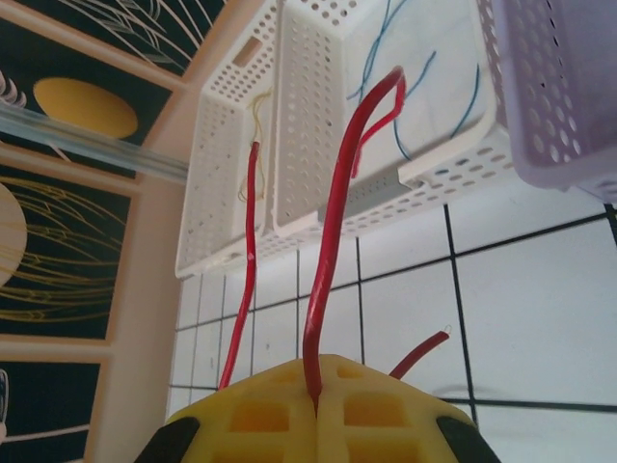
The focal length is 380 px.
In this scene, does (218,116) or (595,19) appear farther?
(218,116)

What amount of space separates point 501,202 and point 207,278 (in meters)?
0.52

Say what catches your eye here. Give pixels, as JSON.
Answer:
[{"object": "red cable", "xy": [333, 242]}]

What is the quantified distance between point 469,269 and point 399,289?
6.4 centimetres

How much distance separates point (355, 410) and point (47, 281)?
2.632 feet

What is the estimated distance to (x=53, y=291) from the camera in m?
0.70

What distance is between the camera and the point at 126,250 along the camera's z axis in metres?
0.80

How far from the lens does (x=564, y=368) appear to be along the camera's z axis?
21.1 cm

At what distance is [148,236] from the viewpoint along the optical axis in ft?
2.74

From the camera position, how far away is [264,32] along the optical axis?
53.1cm

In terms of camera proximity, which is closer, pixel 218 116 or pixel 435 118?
pixel 435 118

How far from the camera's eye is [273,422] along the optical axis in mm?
71

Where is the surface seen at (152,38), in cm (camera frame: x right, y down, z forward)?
(-24.1, -30.6, 58.5)

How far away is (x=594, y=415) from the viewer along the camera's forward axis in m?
0.20

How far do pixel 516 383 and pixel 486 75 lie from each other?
0.587 feet

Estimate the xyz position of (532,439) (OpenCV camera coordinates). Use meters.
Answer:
(0.129, 0.117, 0.216)

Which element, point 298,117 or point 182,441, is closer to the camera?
point 182,441

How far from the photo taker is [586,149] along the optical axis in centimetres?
21.8
